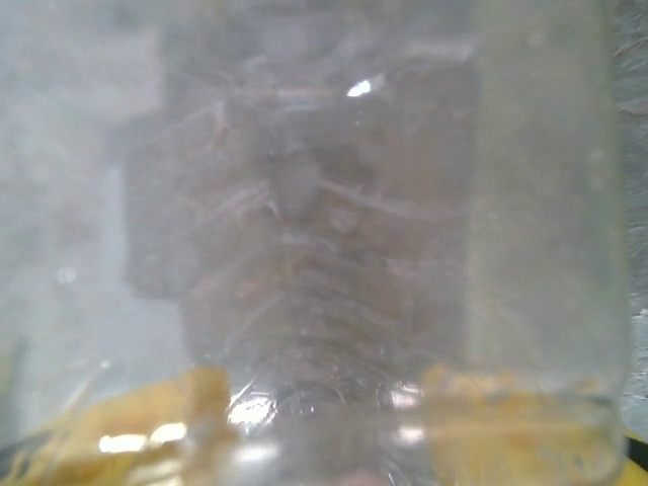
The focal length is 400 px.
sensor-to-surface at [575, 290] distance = 13 cm
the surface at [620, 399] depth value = 14 cm
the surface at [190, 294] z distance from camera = 13 cm
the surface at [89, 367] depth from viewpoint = 14 cm
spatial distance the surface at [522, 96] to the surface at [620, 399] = 11 cm
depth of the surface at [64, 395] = 14 cm
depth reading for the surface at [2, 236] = 13 cm
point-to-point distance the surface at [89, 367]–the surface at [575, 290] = 17 cm
